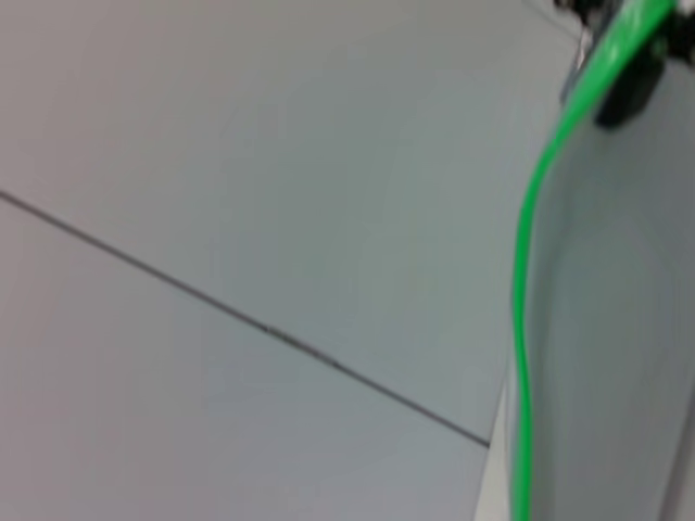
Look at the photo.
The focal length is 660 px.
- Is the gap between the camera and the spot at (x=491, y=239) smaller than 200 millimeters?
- No.
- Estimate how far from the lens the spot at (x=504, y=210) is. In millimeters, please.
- Approximately 433 millimeters.
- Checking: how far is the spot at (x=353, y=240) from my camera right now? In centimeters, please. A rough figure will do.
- Approximately 38 centimeters.
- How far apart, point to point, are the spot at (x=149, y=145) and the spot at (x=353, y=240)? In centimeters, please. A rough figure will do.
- Approximately 12 centimeters.
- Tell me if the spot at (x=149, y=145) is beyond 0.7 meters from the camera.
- No.
